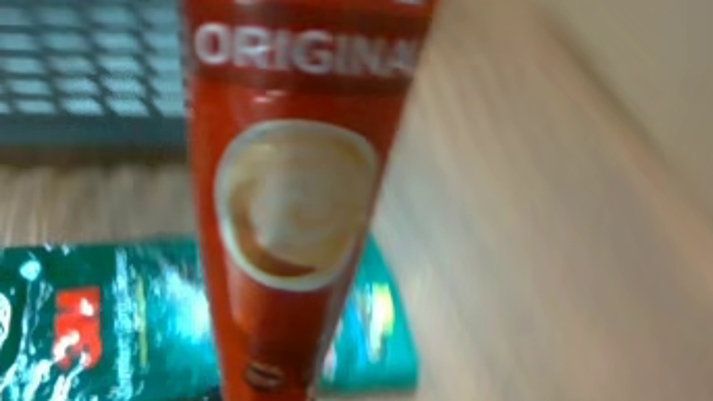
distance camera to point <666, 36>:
23.9 in
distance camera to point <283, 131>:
2.3 in
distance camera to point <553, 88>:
27.0 in
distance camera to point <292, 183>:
2.4 in
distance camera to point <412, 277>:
19.9 in
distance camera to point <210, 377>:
16.2 in
